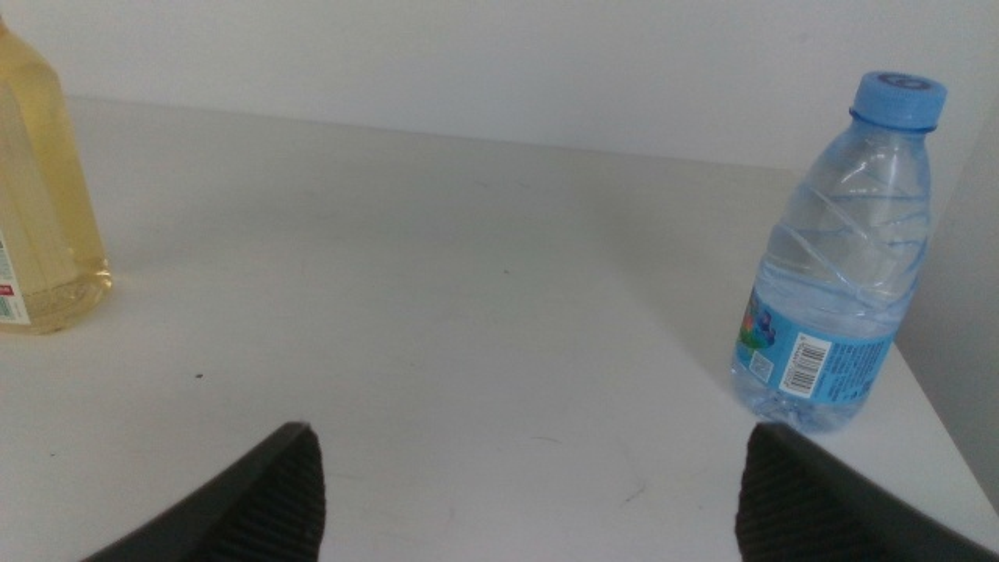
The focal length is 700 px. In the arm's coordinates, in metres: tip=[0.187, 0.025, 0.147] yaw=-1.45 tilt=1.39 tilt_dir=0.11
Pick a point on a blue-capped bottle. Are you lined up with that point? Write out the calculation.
Blue-capped bottle: at (835, 258)
Spot straight below the gripper: below the image
Error right in the image ≈ 0.137 m
Error up in the image ≈ 0.177 m
Image right, in the arm's axes = (cos(yaw), sin(yaw)) = (cos(-1.45), sin(-1.45)) = (0.121, -0.993)
Image up, in the arm's axes = (-sin(yaw), cos(yaw)) = (0.993, 0.121)
Move = error right × image right + error up × image up = 0.137 × (0.121, -0.993) + 0.177 × (0.993, 0.121) = (0.192, -0.115) m
Goal = tip + move = (0.187, 0.025) + (0.192, -0.115) = (0.379, -0.090) m
Distance to move = √(0.192² + (-0.115)²) = 0.224 m
Lined up (within 0.02 m)? 0.224 ≥ 0.02, so no
